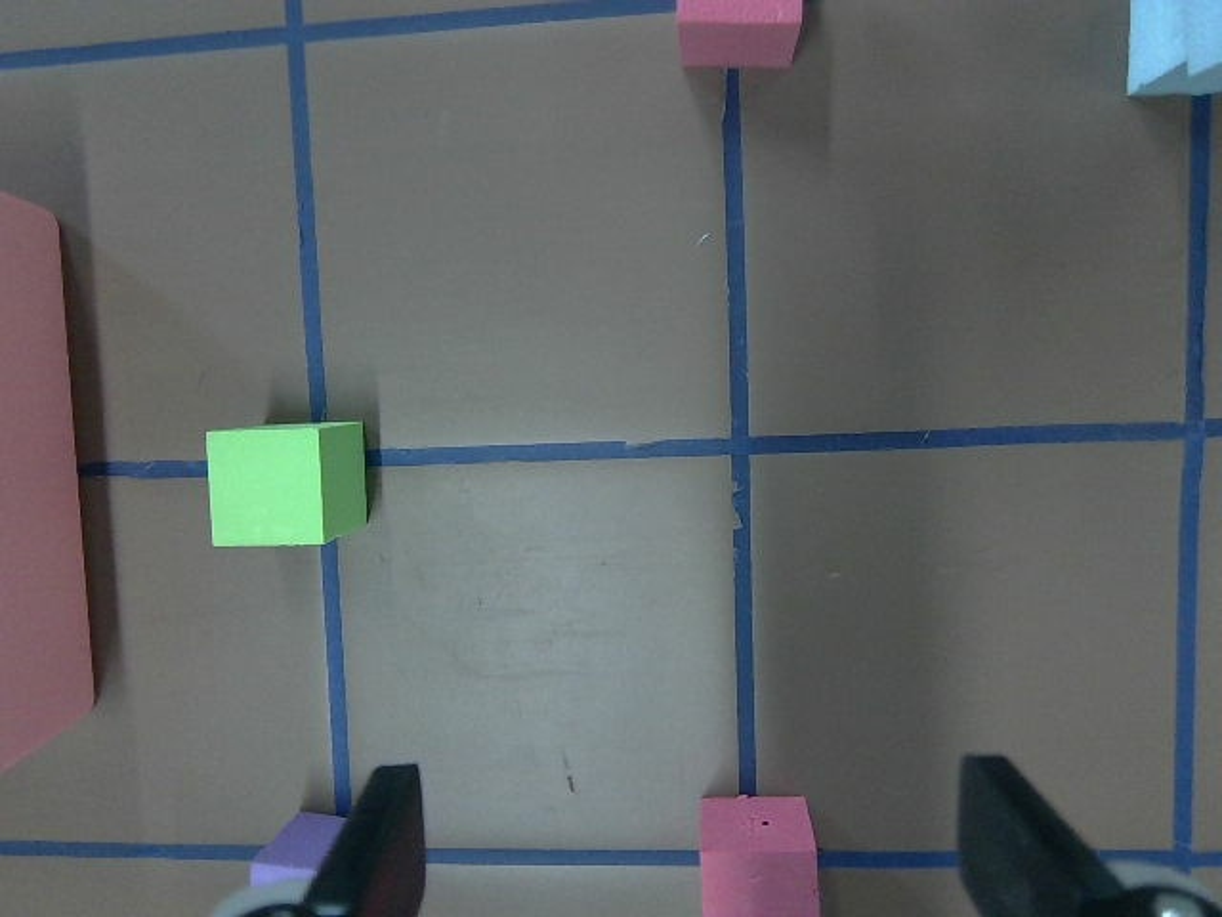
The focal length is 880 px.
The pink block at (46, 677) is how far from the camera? 48.6cm
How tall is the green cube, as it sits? 6.7cm
